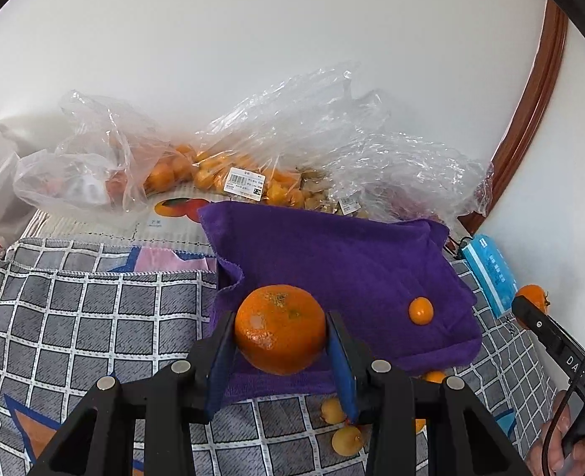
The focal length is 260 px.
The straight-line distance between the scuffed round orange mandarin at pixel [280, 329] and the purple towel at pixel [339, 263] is 23.6 cm.
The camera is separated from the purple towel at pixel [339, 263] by 32.3 cm.
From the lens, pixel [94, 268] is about 21.2 cm away.
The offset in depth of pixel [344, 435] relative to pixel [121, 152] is -3.4 cm.
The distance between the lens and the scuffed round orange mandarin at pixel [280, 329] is 9.6 cm.
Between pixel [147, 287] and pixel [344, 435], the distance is 22.6 cm.
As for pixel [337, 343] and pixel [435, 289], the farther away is pixel [435, 289].
